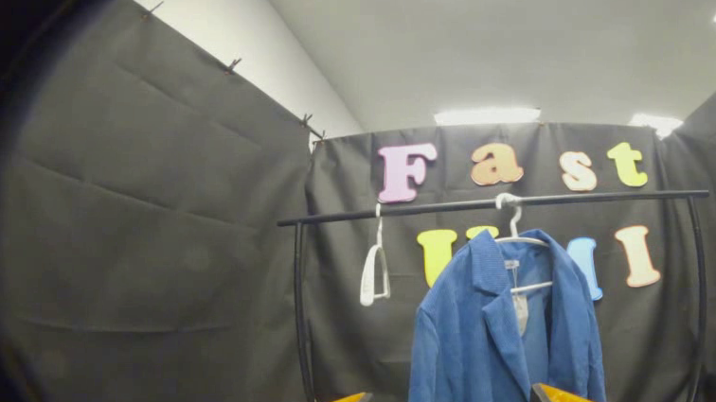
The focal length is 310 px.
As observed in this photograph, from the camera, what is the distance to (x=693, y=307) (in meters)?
0.546

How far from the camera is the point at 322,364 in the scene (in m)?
1.090

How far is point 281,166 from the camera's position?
1475 mm

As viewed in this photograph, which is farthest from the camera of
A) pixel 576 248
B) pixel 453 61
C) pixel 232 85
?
pixel 453 61

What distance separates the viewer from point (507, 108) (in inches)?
111.70

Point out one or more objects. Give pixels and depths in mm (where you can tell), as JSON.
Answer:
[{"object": "black rail", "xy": [499, 204], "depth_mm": 535}, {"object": "empty white hanger", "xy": [373, 271]}, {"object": "blue jacket", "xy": [489, 377], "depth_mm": 352}]

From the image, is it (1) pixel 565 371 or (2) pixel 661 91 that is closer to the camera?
(1) pixel 565 371

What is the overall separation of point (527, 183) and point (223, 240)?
4.313 feet

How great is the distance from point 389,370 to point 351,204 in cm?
85.4

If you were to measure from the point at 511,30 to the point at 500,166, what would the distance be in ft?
5.578

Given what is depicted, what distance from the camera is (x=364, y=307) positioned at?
3.769ft

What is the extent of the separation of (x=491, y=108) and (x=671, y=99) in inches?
80.84

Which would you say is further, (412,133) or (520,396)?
(412,133)

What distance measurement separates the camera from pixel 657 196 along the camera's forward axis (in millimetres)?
402

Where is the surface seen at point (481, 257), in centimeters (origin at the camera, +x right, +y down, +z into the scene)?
(19.0, 10.0, 43.2)

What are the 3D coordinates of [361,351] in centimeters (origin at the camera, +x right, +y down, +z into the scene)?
(-2.2, 66.1, 105.9)

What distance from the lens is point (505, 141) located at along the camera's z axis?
4.555 ft

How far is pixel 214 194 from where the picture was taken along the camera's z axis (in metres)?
1.059
